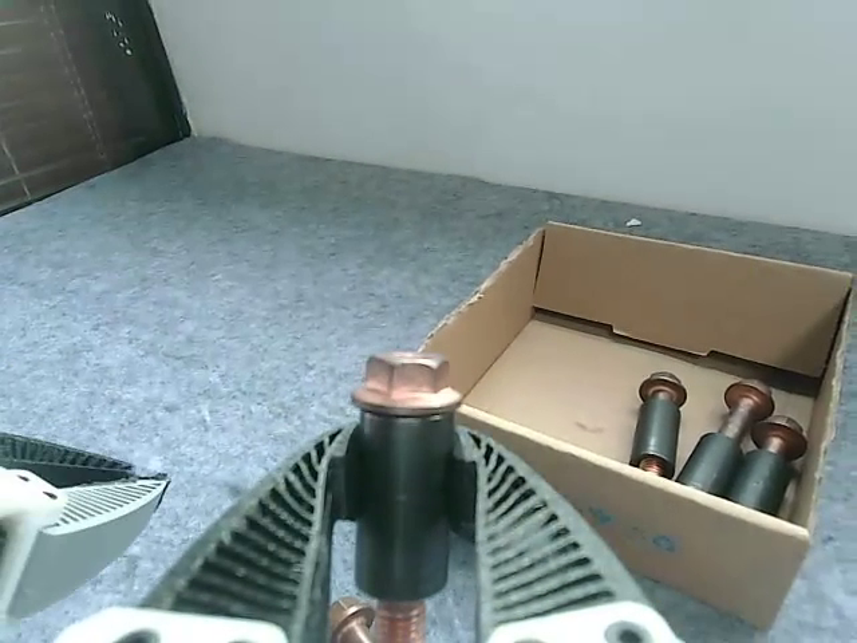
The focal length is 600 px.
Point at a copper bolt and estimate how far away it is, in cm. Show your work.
Position in the image: (781, 436)
Edge pixels: (773, 452), (789, 416)
Size in the image = √((789 - 773)² + (452 - 416)²) = 39 px
Real size ≈ 1.7 cm
Depth = focal length × real size / size in the image = 600 × 1.7 / 39 = 26.2 cm
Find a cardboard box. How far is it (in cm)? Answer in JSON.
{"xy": [587, 311], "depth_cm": 33.7}
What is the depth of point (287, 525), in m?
0.09
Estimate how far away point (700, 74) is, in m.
0.40
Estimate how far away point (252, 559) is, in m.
0.08
